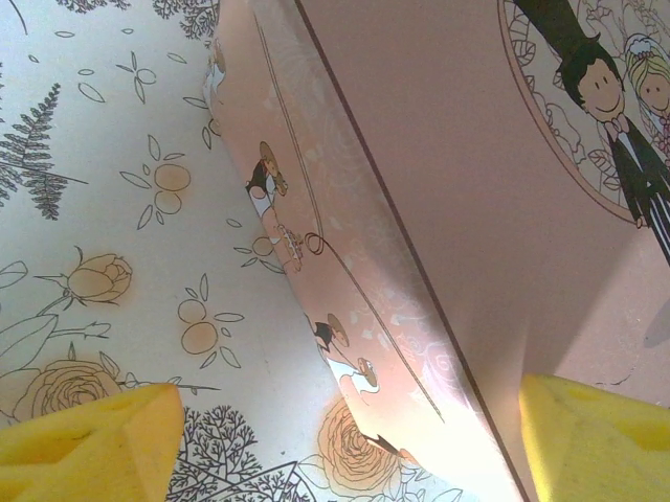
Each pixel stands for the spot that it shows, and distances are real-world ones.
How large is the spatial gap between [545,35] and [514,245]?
0.240ft

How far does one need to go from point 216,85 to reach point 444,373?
0.129 metres

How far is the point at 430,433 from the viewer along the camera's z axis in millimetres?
119

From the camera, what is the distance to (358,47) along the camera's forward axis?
102 millimetres

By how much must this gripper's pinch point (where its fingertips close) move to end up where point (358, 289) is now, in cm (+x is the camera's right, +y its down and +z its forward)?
(0.4, -2.3, 2.7)

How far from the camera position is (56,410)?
127 mm

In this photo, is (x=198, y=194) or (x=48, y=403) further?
(x=198, y=194)

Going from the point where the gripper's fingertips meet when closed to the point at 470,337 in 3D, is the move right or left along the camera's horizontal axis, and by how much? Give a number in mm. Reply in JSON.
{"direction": "right", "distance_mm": 30}

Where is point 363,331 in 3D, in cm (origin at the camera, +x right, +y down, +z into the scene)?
(0.8, 2.5, 12.8)

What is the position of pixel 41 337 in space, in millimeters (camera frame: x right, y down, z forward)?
(-95, 27, 129)

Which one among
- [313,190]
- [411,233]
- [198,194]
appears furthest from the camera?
[198,194]

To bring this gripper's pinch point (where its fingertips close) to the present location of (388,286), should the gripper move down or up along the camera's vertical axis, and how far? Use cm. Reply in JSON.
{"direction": "up", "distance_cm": 2.5}

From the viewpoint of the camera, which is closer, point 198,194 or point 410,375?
point 410,375

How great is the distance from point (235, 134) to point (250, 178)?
1.7 cm

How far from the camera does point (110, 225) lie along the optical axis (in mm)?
143

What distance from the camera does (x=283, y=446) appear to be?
0.503 feet

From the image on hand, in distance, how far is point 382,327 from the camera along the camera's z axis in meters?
0.118

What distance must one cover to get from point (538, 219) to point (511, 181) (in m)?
0.013

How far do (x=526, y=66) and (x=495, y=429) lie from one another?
104 mm

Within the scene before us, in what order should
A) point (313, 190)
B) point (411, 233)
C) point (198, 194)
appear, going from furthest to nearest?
point (198, 194), point (313, 190), point (411, 233)

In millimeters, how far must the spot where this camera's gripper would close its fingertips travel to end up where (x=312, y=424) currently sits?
75

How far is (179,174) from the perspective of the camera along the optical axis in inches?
6.16

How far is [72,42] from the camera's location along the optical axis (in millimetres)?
149

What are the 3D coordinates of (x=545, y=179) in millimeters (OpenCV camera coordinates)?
(60, -21, 117)

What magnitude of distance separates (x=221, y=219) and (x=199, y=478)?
3.68 inches

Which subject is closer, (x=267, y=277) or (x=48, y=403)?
(x=48, y=403)

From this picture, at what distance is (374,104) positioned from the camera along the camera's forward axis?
0.101 meters
